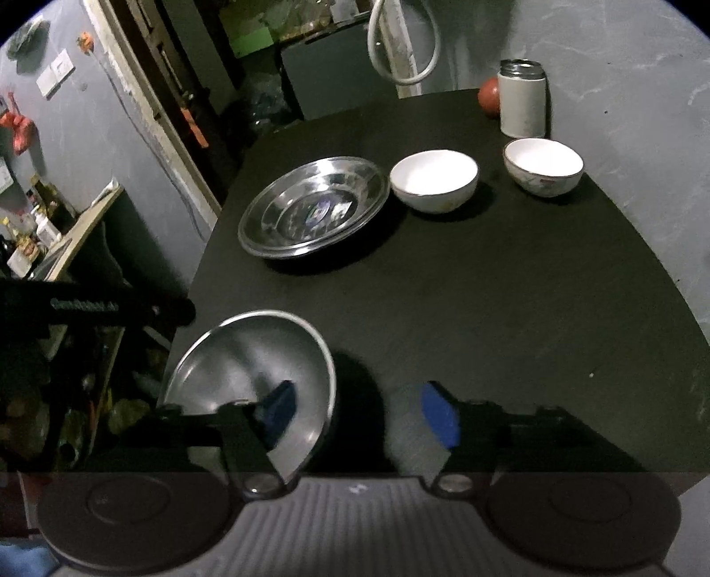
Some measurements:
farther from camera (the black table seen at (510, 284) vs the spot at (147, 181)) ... The spot at (147, 181)
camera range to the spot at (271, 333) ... 20.1cm
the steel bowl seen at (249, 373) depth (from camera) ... 20.5cm
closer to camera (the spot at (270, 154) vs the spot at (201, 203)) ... The spot at (270, 154)
